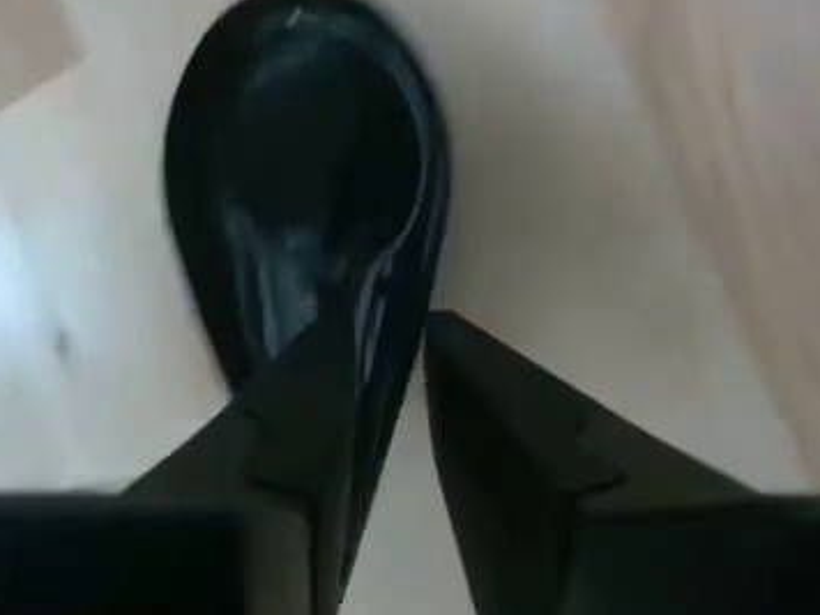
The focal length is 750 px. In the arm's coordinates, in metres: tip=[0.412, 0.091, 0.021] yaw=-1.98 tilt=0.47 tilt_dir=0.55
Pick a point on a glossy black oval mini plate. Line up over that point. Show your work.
Glossy black oval mini plate: pixel (307, 173)
Spot straight below the gripper: (405, 336)
Offset right in the picture ≈ -0.017 m
Offset up in the picture ≈ 0.024 m
Picture right, in the arm's axes = (cos(yaw), sin(yaw)) = (cos(-1.98), sin(-1.98)) = (-0.398, -0.917)
Picture up, in the arm's axes = (-sin(yaw), cos(yaw)) = (0.917, -0.398)
Move = offset right × picture right + offset up × picture up = -0.017 × (-0.398, -0.917) + 0.024 × (0.917, -0.398) = (0.029, 0.006) m
New position = tip + move = (0.412, 0.091) + (0.029, 0.006) = (0.441, 0.097) m
Distance to move = √(0.029² + 0.006²) = 0.030 m
Already lined up (within 0.02 m)? 0.030 ≥ 0.02, so no
